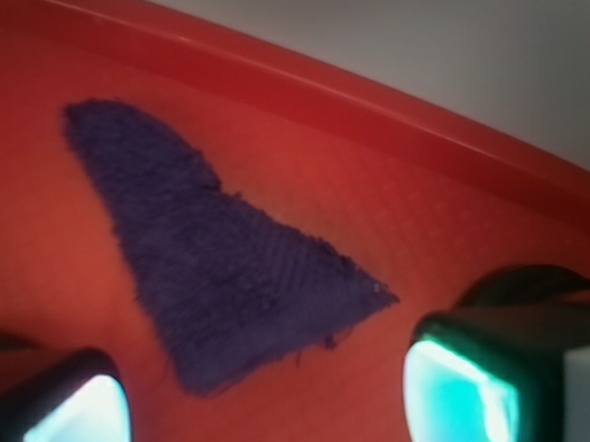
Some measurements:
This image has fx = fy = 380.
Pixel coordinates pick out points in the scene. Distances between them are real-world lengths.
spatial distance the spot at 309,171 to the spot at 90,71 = 0.10m.
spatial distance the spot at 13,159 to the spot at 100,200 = 0.04m.
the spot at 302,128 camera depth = 0.16m.
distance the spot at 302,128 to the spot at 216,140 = 0.04m.
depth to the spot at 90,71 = 0.15m.
